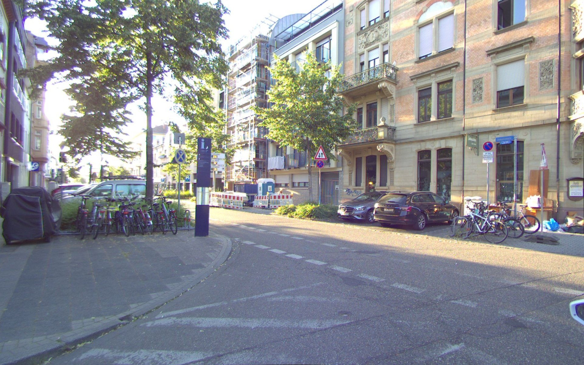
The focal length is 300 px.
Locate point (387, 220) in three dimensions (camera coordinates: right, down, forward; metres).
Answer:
(3.74, 1.36, 12.04)

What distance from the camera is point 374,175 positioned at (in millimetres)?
20767

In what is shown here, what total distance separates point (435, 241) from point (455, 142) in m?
9.84

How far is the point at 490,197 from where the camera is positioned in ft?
49.1

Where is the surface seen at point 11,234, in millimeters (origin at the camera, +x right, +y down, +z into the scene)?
(-6147, 1051, 6500)

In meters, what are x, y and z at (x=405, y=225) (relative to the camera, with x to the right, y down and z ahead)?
(4.47, 1.57, 12.07)

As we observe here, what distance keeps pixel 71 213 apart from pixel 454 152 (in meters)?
17.5

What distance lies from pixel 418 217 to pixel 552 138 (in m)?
7.30

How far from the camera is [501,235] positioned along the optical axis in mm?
9343

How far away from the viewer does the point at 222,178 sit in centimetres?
3577

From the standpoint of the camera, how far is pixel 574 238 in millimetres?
9688

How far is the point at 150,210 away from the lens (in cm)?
909

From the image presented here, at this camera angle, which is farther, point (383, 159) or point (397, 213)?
point (383, 159)

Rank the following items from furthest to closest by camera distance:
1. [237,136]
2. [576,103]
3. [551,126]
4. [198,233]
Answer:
[237,136]
[551,126]
[576,103]
[198,233]

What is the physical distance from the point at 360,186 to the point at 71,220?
55.9 ft

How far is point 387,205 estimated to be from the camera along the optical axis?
466 inches

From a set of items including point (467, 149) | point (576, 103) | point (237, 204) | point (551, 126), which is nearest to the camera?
point (576, 103)

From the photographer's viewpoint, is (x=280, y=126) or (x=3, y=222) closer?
(x=3, y=222)

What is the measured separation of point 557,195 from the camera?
13.0 meters

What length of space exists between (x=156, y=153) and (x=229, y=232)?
66.3 m

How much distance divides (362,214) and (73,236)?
1073 cm

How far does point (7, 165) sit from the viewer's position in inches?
812

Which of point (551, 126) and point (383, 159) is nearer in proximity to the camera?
point (551, 126)
